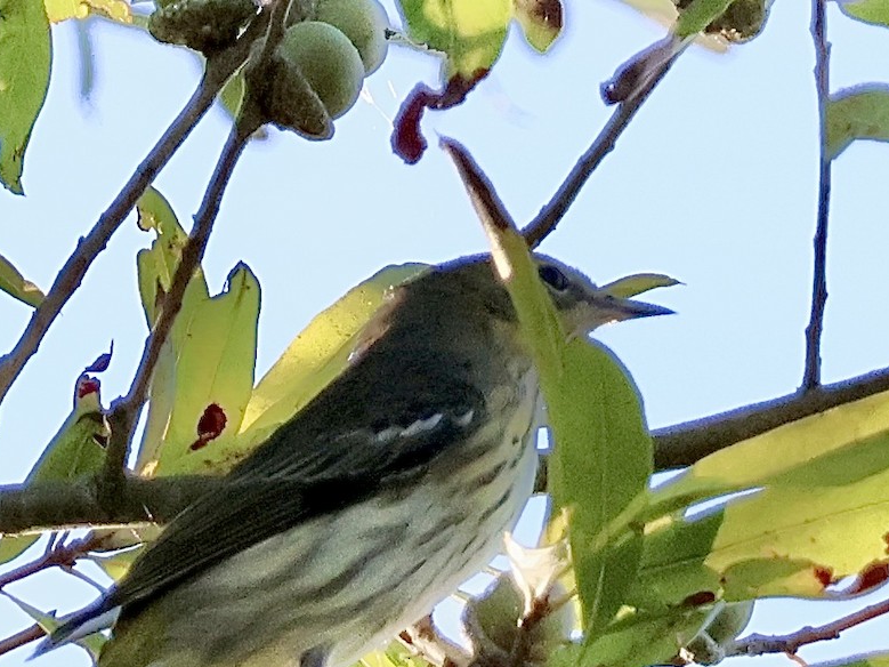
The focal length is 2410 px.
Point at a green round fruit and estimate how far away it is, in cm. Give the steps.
Pixel: (325, 63)
Endpoints: (298, 24), (353, 104)
Size in the image = sqrt((353 - 298)**2 + (104 - 24)**2) = 97 px
Physical size ~ 1.2 cm
Distance from the camera = focal length * physical size / size in the image = 2410 * 1.2 / 97 = 29.8 cm
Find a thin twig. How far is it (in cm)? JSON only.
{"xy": [93, 251], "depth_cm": 26.8}
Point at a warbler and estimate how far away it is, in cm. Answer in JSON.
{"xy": [324, 525], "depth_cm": 35.7}
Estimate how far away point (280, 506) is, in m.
0.356
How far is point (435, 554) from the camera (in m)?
0.346
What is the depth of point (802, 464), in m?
0.242
